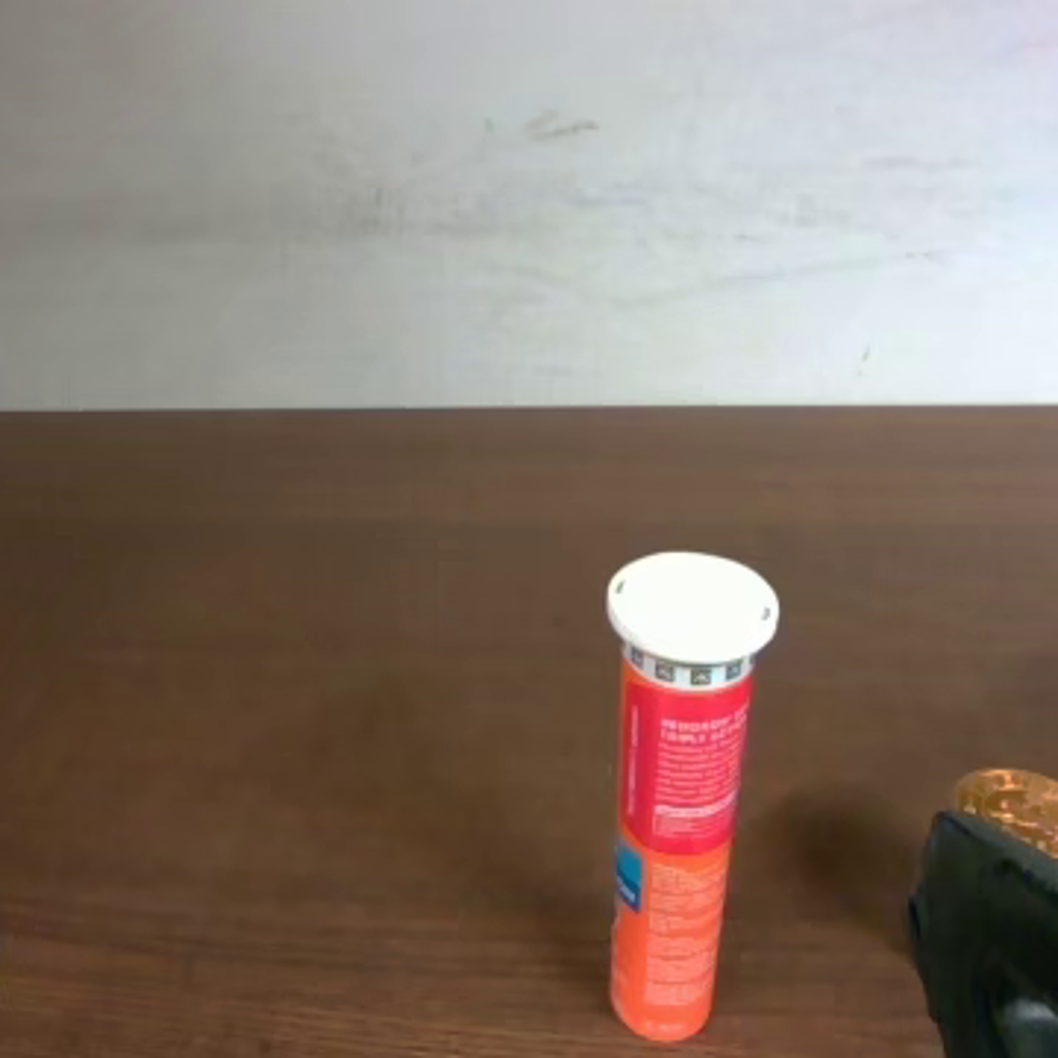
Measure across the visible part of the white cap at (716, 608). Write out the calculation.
Real span ~ 3.2 cm
Edges: (609, 608), (777, 608)
Span in pixels = 777 - 609 = 168 px
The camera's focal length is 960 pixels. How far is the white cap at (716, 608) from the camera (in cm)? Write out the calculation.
Depth = focal length * real span / span in pixels = 960 * 3.2 / 168 = 18.3 cm
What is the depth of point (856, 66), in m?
0.51
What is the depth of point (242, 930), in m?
0.29
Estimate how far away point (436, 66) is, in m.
0.54
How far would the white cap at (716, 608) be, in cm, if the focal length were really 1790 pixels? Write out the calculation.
Depth = focal length * real span / span in pixels = 1790 * 3.2 / 168 = 34.1 cm
